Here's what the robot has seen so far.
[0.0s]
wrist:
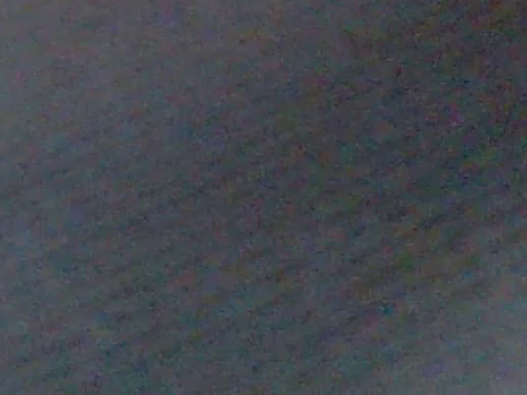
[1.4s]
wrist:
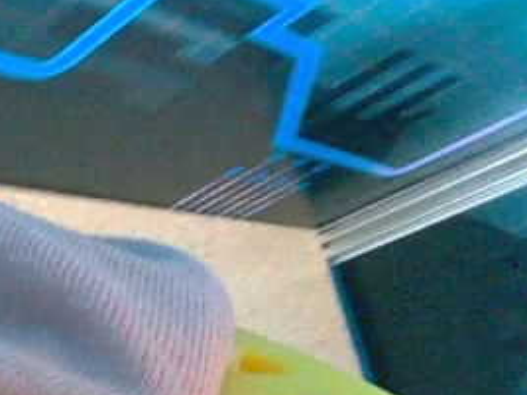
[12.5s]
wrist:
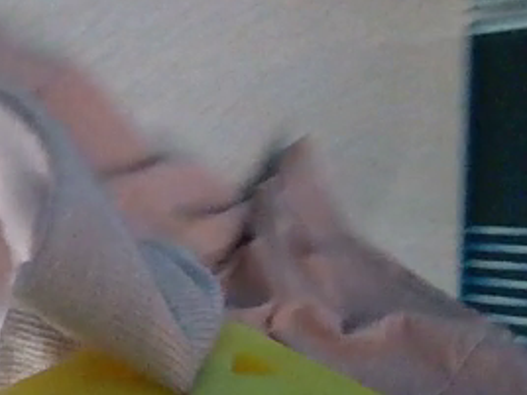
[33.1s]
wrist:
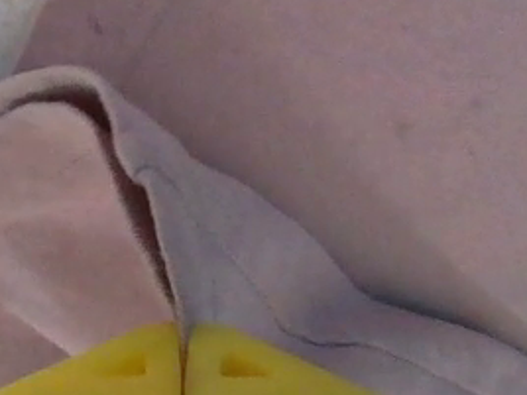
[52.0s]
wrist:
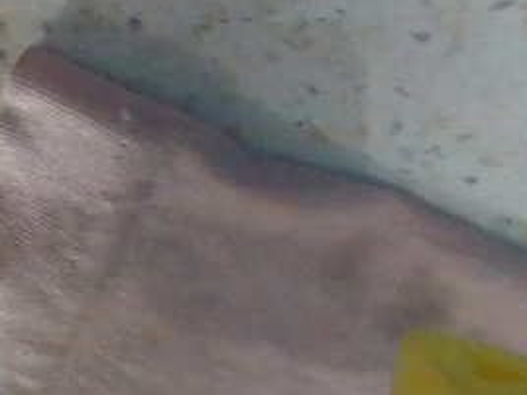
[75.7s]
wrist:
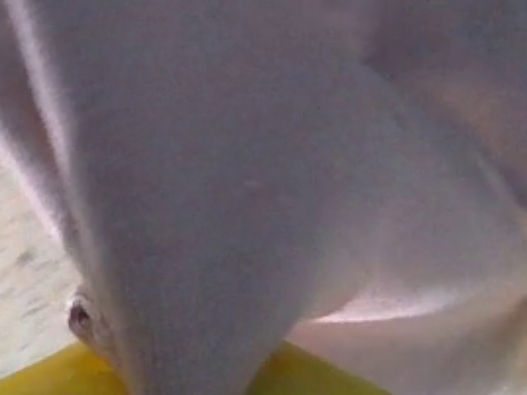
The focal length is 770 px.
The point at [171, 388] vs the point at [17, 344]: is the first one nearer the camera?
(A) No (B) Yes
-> B
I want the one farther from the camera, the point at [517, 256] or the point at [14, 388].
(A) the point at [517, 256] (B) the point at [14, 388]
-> A
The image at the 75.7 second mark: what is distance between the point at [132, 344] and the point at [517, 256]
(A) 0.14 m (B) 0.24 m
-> A
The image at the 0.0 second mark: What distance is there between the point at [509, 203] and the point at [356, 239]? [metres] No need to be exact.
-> 0.01 m.
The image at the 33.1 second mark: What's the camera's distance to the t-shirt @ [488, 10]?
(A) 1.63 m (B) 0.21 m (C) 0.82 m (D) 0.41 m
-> B
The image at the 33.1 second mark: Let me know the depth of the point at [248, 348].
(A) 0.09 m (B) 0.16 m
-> A
